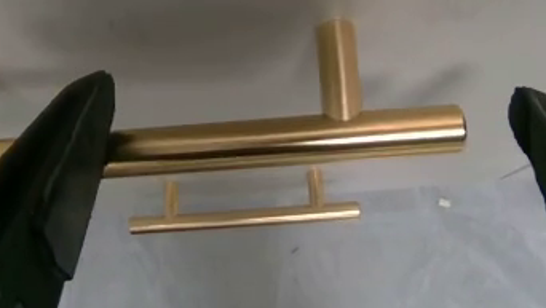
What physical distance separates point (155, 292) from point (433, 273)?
0.897 ft

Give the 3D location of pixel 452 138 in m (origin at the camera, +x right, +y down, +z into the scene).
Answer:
(0.047, -0.004, 0.138)

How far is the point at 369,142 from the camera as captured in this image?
0.14 metres

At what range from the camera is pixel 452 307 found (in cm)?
51.3

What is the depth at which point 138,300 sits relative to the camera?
52.6 centimetres

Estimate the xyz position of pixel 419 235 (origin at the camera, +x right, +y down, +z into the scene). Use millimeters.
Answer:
(144, 80, 527)

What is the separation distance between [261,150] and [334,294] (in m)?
0.41

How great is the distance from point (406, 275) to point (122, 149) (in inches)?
17.21

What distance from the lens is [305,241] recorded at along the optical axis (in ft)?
1.74

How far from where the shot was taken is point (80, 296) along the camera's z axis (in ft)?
1.73

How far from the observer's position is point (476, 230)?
0.53m

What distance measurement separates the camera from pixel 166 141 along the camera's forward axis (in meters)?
0.14

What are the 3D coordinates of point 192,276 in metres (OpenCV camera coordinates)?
(-0.081, 0.121, 0.529)

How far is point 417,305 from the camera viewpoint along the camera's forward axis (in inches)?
20.28

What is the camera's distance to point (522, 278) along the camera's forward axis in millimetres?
515
